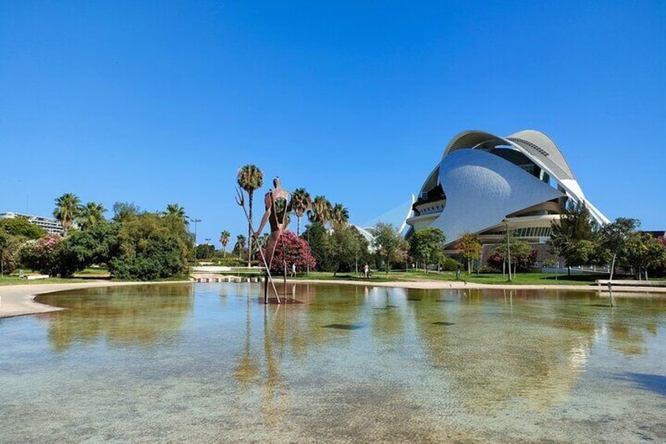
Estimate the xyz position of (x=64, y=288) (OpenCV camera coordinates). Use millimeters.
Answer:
(-15676, 3845, 26594)

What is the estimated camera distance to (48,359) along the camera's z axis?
7285 millimetres

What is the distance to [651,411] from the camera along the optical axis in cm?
487

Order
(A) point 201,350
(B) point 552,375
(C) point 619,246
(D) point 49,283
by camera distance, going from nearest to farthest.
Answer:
(B) point 552,375 < (A) point 201,350 < (D) point 49,283 < (C) point 619,246

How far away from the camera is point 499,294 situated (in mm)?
25094

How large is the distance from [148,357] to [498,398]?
17.8 ft

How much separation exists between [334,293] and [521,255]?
1266 inches

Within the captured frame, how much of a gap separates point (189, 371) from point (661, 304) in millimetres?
20255

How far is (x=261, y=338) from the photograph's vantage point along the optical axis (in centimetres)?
946

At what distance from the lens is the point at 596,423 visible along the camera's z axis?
14.7ft

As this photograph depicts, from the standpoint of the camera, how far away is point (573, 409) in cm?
492

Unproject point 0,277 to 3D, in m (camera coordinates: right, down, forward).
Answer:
(-25.24, 4.23, 34.62)

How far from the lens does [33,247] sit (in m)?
42.3

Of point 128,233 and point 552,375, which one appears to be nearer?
point 552,375

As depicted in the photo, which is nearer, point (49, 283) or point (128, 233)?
point (49, 283)

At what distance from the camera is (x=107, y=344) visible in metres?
8.62

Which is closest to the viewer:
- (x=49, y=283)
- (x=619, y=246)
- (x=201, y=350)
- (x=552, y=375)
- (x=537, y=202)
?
(x=552, y=375)

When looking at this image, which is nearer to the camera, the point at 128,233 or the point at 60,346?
the point at 60,346

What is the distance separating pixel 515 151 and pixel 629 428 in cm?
7884

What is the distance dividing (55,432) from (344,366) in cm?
386

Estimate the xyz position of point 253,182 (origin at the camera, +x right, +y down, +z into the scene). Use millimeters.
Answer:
(-9783, -4819, 56000)

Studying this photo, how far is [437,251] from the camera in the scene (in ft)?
171

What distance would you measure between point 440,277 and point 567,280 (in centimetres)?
1151
